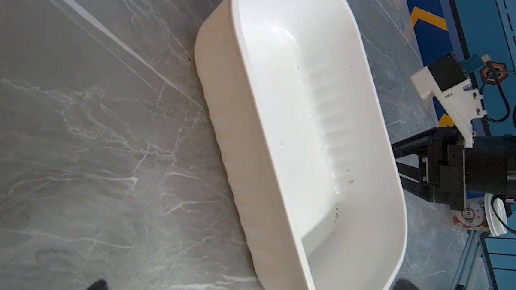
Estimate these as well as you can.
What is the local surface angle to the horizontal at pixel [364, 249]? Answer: 79°
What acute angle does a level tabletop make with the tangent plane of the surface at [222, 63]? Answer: 79°
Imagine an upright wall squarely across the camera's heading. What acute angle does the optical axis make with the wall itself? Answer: 44°
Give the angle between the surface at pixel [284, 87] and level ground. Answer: 1°
